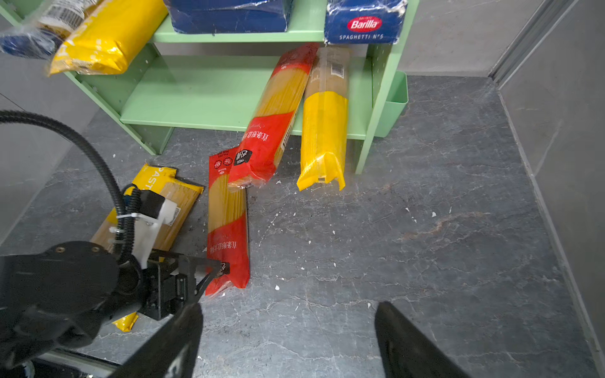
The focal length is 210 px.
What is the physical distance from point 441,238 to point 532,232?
15.8 centimetres

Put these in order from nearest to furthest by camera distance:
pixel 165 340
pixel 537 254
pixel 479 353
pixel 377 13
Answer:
pixel 165 340
pixel 377 13
pixel 479 353
pixel 537 254

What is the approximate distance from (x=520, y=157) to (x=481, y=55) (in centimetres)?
27.7

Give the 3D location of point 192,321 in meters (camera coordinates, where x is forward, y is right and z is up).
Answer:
(0.083, -0.039, -0.048)

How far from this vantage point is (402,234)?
0.398 metres

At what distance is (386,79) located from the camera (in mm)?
260

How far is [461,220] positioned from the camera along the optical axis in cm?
40.0

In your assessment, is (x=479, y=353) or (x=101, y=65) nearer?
(x=101, y=65)

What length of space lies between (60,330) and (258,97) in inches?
14.86

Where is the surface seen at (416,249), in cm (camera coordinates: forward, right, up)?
(38.6, 22.9, -10.2)

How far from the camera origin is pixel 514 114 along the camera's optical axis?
523 millimetres

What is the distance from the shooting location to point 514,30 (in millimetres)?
493

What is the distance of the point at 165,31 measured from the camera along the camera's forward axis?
27.0 centimetres

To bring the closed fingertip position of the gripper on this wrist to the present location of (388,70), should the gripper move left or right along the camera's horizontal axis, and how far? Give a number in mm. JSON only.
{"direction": "right", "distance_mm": 114}

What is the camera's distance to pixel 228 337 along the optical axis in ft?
1.158

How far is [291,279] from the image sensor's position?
1.255 feet

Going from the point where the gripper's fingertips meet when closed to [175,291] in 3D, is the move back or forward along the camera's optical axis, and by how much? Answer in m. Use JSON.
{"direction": "forward", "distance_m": 0.169}

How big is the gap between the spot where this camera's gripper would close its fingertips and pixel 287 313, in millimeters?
303

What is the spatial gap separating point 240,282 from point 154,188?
28.1 cm

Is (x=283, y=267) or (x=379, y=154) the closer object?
(x=283, y=267)

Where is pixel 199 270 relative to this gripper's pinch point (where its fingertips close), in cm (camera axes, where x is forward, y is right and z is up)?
(19.9, -12.8, -5.5)

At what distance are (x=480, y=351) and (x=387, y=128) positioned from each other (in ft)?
1.266

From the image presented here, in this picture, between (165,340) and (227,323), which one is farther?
(227,323)

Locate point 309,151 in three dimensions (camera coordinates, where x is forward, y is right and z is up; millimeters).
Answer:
(307, 26, 51)

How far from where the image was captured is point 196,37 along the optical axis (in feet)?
0.852

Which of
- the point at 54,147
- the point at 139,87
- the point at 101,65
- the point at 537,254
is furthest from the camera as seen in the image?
the point at 54,147

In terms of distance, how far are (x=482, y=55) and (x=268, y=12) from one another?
0.629m
